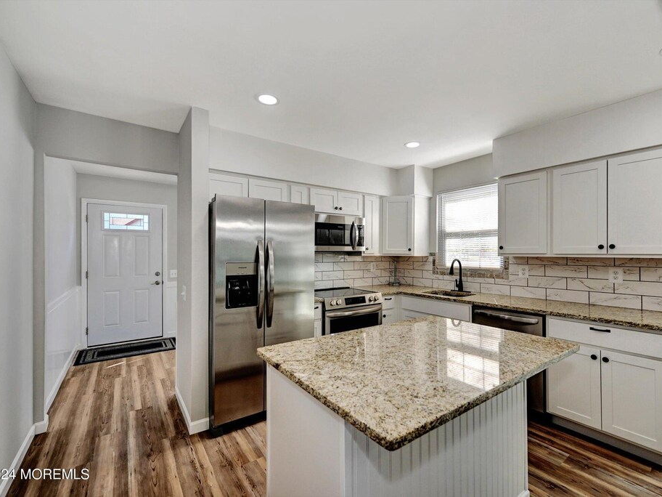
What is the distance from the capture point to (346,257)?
4237 millimetres

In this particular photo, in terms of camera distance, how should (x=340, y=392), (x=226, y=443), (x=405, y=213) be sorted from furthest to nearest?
1. (x=405, y=213)
2. (x=226, y=443)
3. (x=340, y=392)

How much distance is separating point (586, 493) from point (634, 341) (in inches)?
39.2

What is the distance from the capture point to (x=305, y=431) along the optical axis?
125 cm

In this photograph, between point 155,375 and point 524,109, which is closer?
point 524,109

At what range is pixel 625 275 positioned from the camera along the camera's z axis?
2.53m

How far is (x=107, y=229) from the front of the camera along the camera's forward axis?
16.0 feet

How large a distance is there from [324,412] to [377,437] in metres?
0.36

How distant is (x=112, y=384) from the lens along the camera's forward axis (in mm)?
3542

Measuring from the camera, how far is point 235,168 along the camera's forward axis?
3.03 metres

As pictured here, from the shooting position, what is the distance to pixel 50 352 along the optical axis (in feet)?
9.98

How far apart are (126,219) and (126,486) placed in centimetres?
399

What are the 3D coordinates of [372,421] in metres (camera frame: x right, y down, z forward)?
(0.11, 0.47, 0.88)

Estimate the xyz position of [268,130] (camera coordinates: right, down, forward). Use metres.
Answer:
(-0.56, -1.07, 2.99)

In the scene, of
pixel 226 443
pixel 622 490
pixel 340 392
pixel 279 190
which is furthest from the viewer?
pixel 279 190

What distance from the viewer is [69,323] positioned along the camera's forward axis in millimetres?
4066

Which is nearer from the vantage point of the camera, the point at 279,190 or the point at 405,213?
the point at 279,190

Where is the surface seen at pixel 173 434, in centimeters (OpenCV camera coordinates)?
(-121, 143, 257)

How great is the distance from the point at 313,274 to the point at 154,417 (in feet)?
5.92

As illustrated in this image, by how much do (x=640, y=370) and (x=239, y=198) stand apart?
120 inches

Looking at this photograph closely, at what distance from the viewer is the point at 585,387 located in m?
2.30

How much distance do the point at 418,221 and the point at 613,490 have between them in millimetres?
2930

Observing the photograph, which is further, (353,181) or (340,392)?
(353,181)
